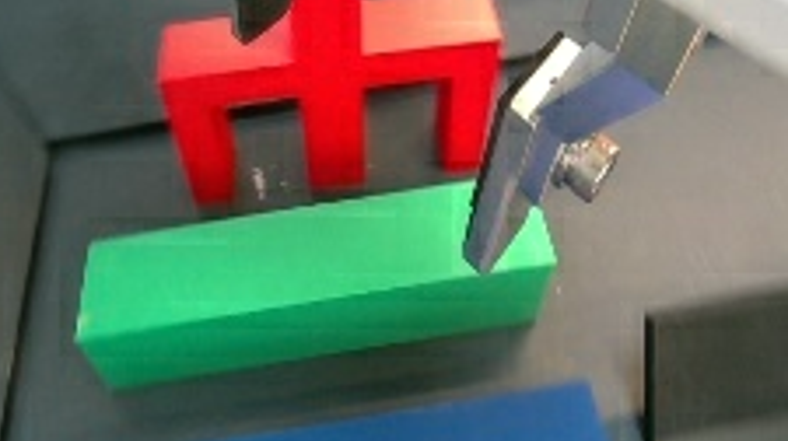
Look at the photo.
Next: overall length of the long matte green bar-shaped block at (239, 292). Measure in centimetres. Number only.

19.8

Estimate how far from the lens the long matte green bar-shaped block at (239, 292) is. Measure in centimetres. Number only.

22.8

